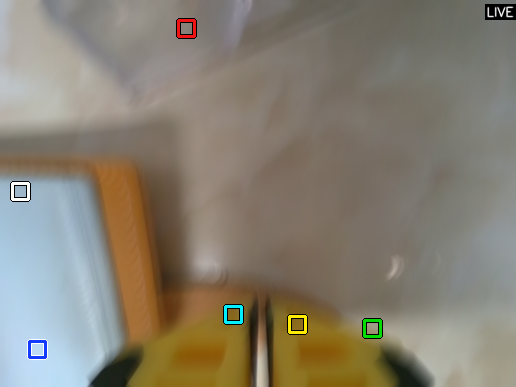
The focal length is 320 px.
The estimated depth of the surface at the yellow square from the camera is 7.5 cm.
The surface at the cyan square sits 8.1 cm from the camera.
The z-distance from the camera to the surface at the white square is 8.6 cm.
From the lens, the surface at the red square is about 8.4 cm away.
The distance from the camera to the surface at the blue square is 10.1 cm.
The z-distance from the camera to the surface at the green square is 9.8 cm.
